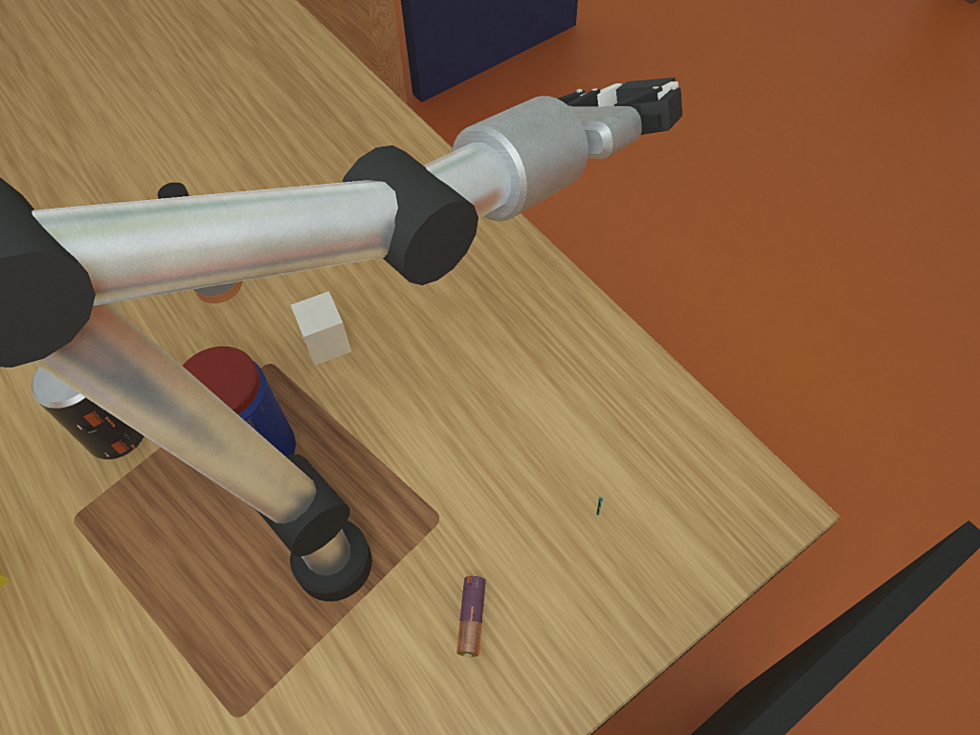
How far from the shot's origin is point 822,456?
1.541 m

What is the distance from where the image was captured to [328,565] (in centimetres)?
71.4

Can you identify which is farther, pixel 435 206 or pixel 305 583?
pixel 305 583

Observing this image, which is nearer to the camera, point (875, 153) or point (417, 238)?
point (417, 238)

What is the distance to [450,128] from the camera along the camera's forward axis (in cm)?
206.6

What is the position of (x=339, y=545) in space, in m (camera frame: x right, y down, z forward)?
(-0.135, 0.159, 0.703)

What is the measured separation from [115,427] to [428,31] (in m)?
1.489

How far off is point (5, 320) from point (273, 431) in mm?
469

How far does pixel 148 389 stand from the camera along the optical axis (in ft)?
1.326

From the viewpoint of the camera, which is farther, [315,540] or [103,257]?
[315,540]

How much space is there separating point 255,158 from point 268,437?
49.1 centimetres

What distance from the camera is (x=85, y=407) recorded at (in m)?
0.756

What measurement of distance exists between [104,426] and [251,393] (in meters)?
0.191

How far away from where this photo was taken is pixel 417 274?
17.64 inches

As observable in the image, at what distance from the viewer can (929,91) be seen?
82.78 inches

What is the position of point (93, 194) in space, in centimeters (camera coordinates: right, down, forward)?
(-53.4, -23.2, 105.5)

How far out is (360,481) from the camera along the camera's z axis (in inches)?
32.39
